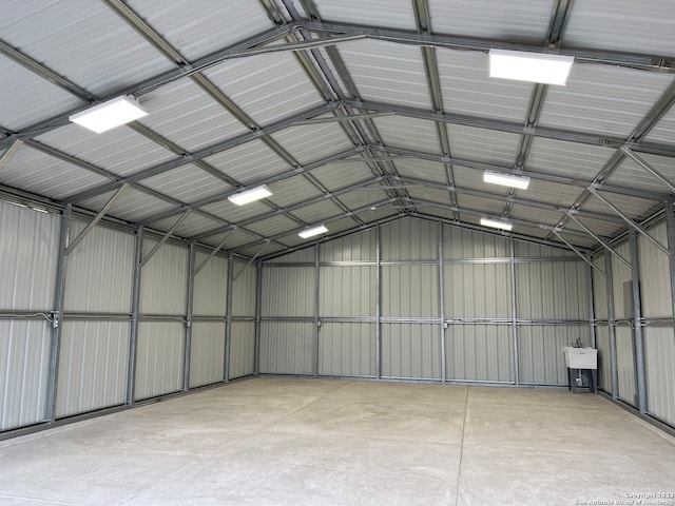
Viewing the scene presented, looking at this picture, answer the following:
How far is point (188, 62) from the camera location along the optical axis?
5.33m

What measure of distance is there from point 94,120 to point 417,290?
10.1 meters

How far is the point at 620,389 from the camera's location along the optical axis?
10.2 m

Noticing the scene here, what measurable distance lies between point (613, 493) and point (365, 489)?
7.84ft

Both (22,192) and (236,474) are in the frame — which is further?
(22,192)

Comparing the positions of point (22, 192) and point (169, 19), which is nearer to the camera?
point (169, 19)

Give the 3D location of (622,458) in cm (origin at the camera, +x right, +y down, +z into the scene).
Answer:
(351, 252, 609)

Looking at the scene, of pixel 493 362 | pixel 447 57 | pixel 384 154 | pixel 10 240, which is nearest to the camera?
pixel 447 57

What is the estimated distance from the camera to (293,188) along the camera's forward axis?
10.2m

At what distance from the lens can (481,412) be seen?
9156 mm

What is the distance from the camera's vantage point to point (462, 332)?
1339 cm

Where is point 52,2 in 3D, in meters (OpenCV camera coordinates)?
(-2.36, -2.07, 4.10)

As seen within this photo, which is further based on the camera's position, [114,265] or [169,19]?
[114,265]

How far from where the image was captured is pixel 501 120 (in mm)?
6328

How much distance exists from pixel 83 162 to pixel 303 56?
3.56 metres

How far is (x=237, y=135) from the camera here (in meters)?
7.34

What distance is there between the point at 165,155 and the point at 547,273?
10.0 meters

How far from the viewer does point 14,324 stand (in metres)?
7.13

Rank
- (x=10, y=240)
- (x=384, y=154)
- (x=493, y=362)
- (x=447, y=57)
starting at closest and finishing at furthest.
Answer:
1. (x=447, y=57)
2. (x=10, y=240)
3. (x=384, y=154)
4. (x=493, y=362)

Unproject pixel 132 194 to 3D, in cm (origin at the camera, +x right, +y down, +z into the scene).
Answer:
(-351, -100, 848)

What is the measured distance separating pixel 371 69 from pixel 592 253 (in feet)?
29.4

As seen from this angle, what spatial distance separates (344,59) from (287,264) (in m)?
9.83

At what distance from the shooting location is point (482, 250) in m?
13.5
